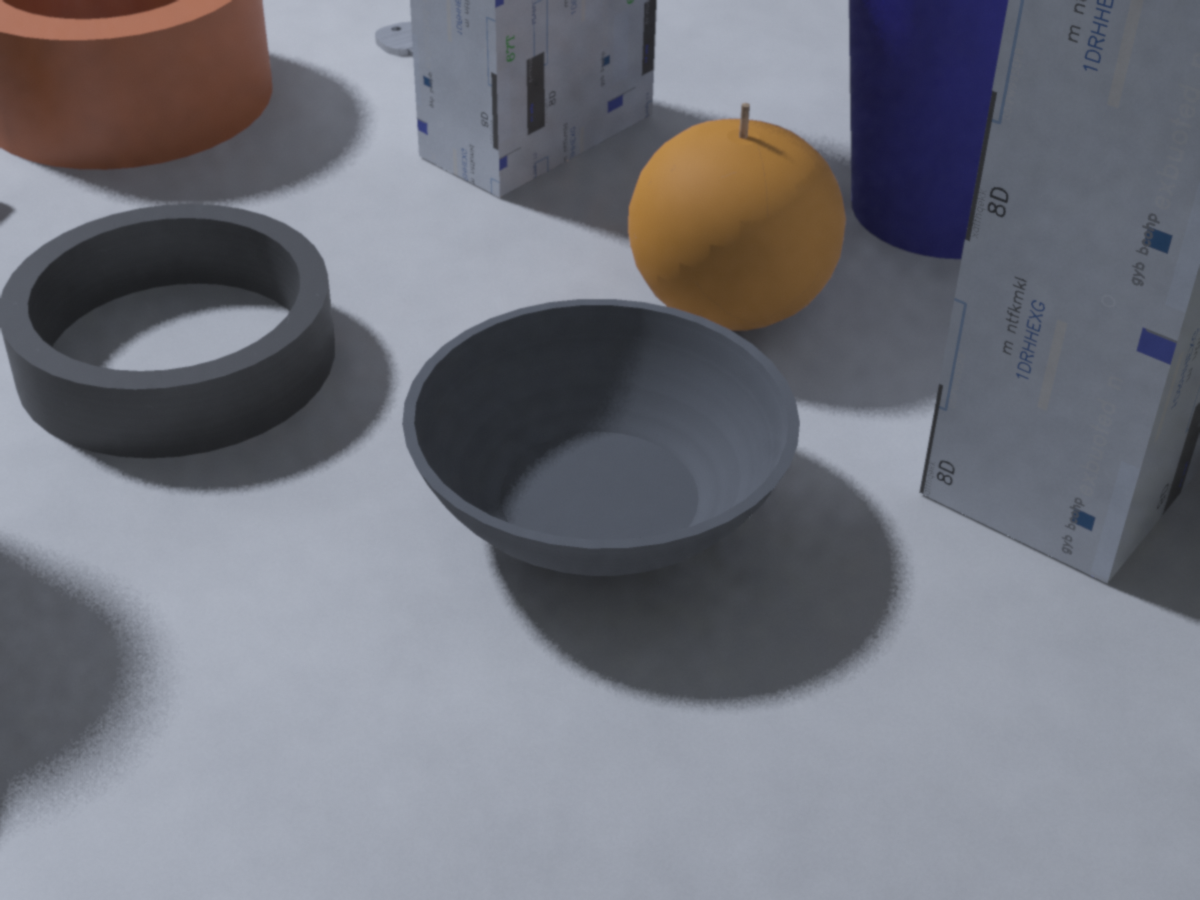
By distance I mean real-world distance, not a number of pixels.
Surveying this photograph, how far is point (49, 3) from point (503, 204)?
0.196 meters

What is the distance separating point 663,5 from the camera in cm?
68.8

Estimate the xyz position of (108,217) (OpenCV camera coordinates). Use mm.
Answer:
(-148, -70, 517)

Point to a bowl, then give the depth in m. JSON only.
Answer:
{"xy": [600, 433], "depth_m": 0.474}

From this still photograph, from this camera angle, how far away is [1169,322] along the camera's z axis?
38.6 cm

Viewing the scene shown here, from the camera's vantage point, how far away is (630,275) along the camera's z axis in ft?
1.773

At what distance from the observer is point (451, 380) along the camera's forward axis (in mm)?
456

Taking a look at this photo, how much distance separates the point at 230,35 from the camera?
0.582 metres

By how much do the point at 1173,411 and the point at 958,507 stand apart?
65 millimetres

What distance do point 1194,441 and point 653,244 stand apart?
0.157 metres

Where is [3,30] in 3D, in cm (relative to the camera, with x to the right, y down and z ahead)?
(-19.4, -13.6, 55.7)

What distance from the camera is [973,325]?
0.421 metres

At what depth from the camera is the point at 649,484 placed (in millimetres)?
458

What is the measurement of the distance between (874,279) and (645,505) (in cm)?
13.5

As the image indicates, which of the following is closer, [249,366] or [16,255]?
[249,366]

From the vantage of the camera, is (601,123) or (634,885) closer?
(634,885)

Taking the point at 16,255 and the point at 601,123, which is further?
the point at 601,123

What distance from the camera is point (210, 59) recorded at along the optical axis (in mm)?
578
